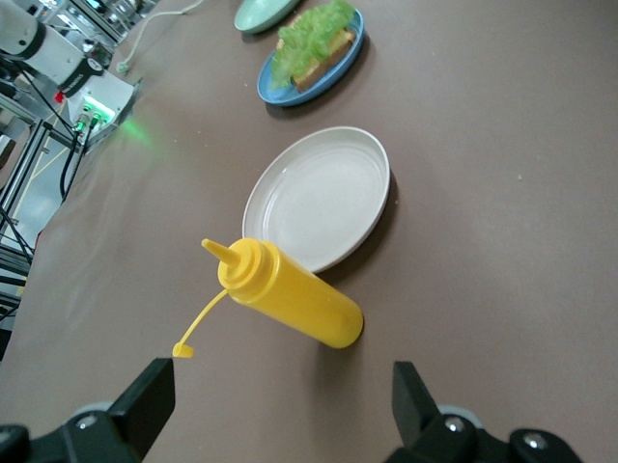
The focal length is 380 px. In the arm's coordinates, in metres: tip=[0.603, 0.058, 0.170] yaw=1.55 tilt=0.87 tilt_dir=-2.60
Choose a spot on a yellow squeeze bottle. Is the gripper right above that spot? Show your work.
Yellow squeeze bottle: at (258, 275)
Going straight down, the gripper lands at: (417, 413)
Offset right in the image ~ -0.040 m
Offset up in the image ~ 0.067 m
Image right, in the arm's axes = (cos(yaw), sin(yaw)) = (cos(1.55), sin(1.55)) = (0.021, 1.000)
Image up, in the arm's axes = (-sin(yaw), cos(yaw)) = (-1.000, 0.021)
Move = offset right * image right + offset up * image up = -0.040 * (0.021, 1.000) + 0.067 * (-1.000, 0.021) = (-0.068, -0.039) m
New position = tip + move = (0.603, 0.058) + (-0.068, -0.039) = (0.535, 0.019) m
Length of the move = sqrt((-0.068)**2 + (-0.039)**2) = 0.078 m
Lined up (within 0.02 m)? 0.078 >= 0.02, so no
